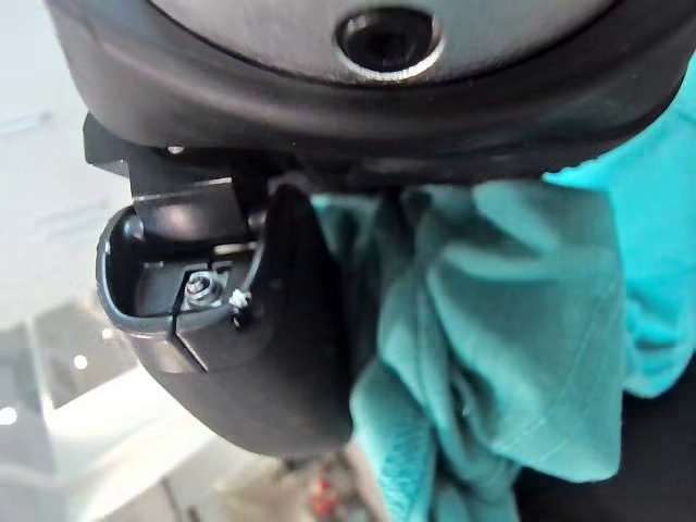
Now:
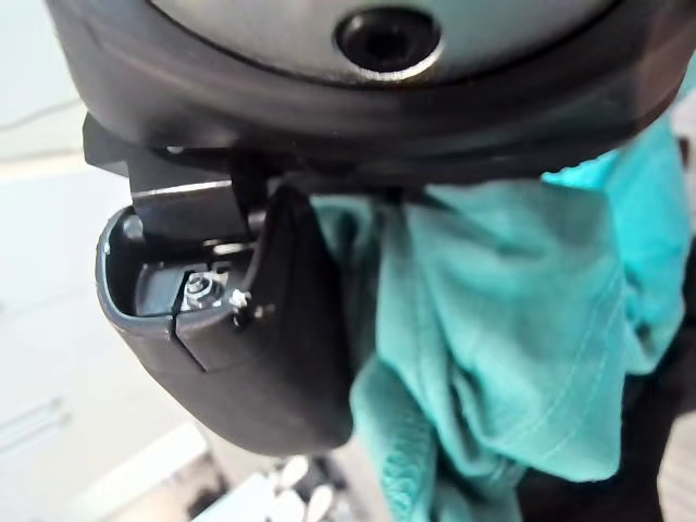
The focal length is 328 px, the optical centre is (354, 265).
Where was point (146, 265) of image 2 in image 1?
on the gripper
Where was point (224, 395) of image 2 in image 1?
on the gripper
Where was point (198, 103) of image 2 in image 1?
on the gripper
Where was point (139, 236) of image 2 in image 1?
on the gripper
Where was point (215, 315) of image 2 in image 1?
moved
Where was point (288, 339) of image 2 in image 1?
on the gripper
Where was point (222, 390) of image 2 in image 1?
on the gripper
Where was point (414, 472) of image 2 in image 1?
moved
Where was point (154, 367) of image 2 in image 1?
on the gripper
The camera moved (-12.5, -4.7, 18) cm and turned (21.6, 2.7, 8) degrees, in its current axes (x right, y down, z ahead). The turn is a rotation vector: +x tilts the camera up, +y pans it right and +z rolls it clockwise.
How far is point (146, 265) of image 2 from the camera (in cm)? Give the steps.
Same point in image 1: it moves with the camera, so can't triangulate
Depth by eye ≈ 6.8 cm
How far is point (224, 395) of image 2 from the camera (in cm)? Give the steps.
Same point in image 1: it moves with the camera, so can't triangulate
Depth by eye ≈ 7.1 cm
